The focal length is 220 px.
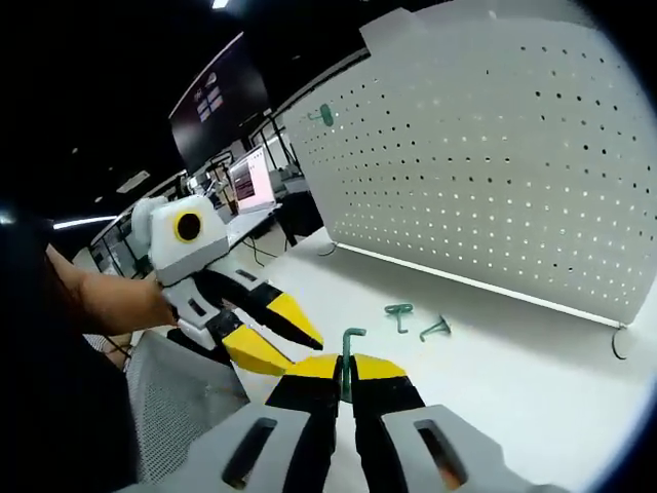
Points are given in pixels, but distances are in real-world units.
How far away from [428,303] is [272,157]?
5.605m

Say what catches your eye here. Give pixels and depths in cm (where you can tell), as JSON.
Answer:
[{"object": "white pegboard mounting plate", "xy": [493, 175], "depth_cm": 20.1}, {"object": "table", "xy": [513, 380]}, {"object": "green hook", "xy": [347, 346]}]

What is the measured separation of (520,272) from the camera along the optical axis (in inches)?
9.01

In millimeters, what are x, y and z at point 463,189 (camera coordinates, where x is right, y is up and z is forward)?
(160, 82, 245)

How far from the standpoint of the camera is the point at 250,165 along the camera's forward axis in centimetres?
76.3

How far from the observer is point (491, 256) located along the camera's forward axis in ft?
0.855

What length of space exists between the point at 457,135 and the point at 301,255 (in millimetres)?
509

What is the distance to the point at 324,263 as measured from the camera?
53.6 centimetres

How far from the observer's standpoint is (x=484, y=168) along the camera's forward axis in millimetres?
207

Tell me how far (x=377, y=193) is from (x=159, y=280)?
1.133 ft

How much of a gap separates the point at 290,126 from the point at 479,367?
572mm

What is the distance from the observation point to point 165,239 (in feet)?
0.421

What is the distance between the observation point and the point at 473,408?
15.9cm

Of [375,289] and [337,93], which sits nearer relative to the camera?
[337,93]

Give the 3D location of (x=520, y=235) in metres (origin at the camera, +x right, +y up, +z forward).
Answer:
(0.230, 0.021, 0.208)

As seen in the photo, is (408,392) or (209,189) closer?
(408,392)

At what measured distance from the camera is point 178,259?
0.140 m

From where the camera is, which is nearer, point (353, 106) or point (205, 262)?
point (205, 262)
